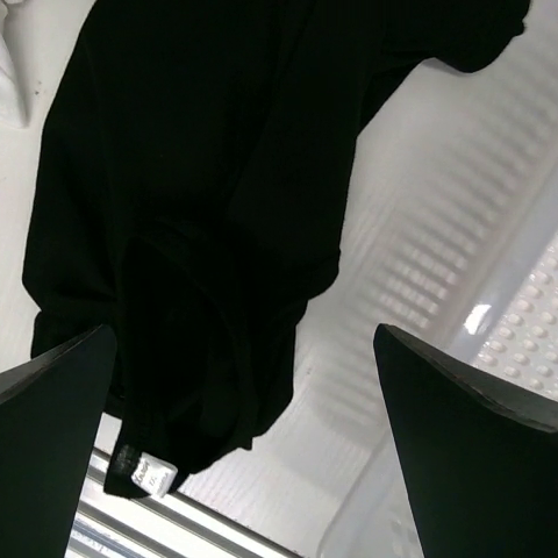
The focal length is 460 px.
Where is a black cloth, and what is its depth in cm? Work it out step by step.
Position in the image: (205, 122)
Opposite edges: (67, 66), (340, 238)
Span in the image = √((340 − 67)² + (238 − 66)²) = 323 px
Real span ≈ 19.1 cm
Depth = focal length × real span ÷ span in the image = 460 × 19.1 ÷ 323 = 27.2 cm
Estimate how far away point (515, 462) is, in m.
0.07
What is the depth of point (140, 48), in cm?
25.3
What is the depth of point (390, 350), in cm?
13.8
